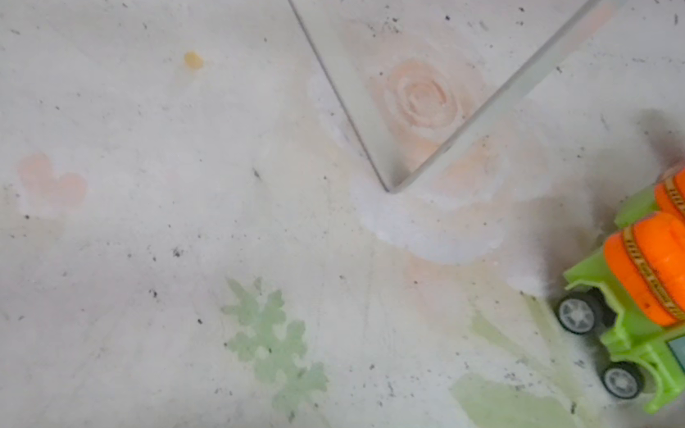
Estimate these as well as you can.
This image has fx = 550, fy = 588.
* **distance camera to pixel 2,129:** 12.6cm
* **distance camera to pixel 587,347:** 19.3cm
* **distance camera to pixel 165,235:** 13.5cm
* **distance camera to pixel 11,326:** 10.6cm
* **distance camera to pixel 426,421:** 14.9cm
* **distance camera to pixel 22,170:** 12.3cm
